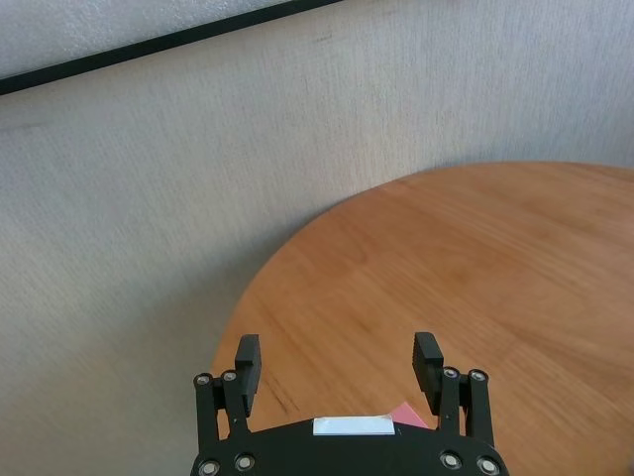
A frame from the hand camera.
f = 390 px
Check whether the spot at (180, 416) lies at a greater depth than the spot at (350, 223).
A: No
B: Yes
B
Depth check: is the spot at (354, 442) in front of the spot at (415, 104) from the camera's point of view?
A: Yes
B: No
A
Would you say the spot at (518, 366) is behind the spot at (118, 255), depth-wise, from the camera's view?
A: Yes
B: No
B
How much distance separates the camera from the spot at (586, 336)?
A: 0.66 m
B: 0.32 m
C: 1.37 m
B
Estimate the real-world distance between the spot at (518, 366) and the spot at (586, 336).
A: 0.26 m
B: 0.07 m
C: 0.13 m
B
